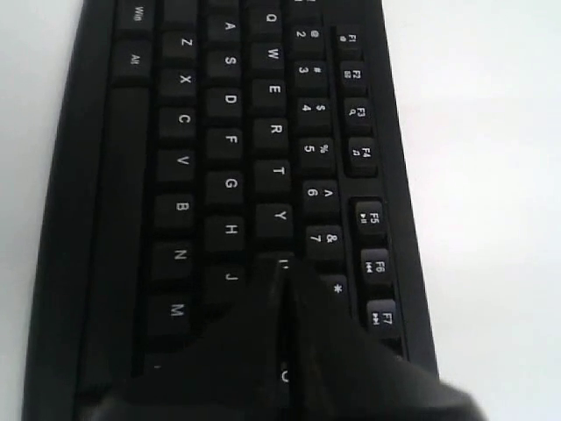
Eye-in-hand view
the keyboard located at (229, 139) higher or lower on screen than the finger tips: higher
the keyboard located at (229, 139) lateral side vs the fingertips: left
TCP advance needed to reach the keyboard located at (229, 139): 7 cm
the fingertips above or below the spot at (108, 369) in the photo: above
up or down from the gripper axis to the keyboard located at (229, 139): up
